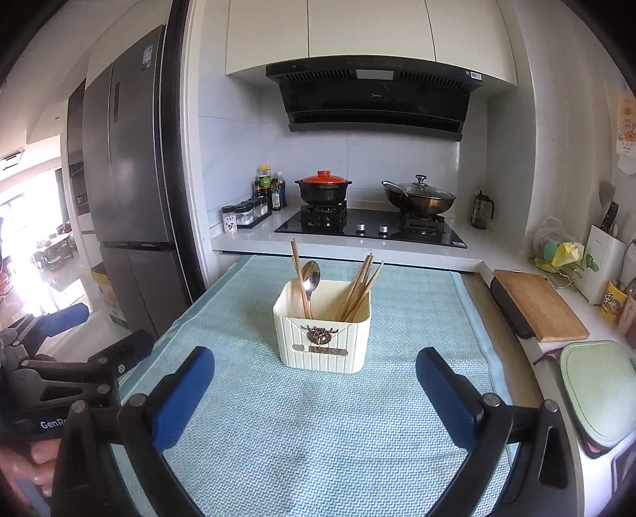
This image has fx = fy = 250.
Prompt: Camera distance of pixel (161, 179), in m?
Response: 0.781 metres

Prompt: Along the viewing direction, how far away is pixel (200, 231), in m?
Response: 0.858 metres

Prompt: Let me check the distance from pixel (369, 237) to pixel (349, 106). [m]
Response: 0.653 metres

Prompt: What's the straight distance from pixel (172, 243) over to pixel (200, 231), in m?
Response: 0.185 metres

